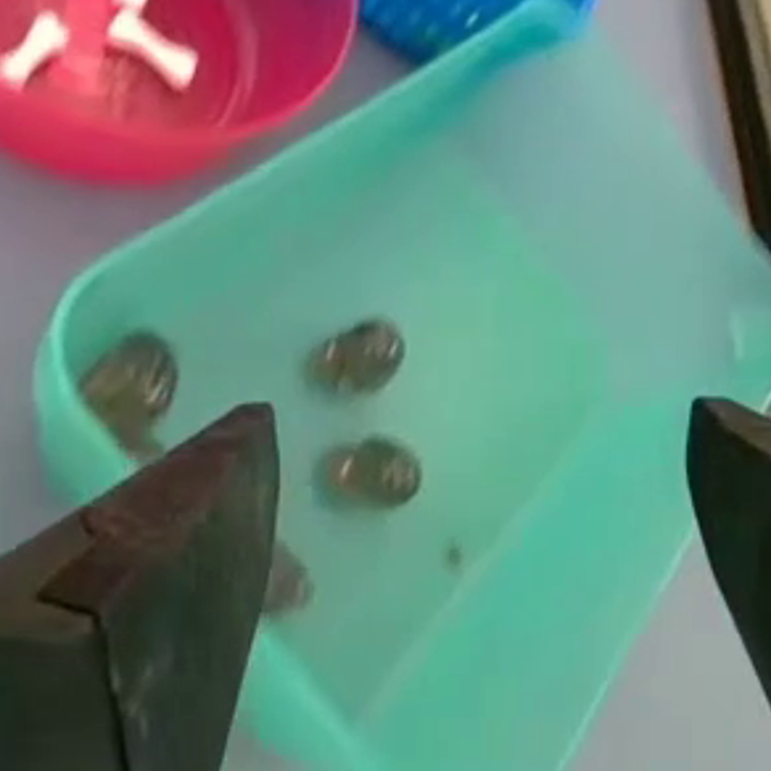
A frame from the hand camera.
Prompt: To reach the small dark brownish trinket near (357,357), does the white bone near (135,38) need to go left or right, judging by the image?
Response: Right

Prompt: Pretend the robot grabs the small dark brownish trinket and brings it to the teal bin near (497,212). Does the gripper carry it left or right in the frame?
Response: Right

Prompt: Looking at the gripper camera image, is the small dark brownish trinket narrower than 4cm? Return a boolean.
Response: True

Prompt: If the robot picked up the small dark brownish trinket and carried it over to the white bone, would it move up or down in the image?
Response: Up

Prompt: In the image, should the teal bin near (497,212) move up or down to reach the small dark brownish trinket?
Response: Down

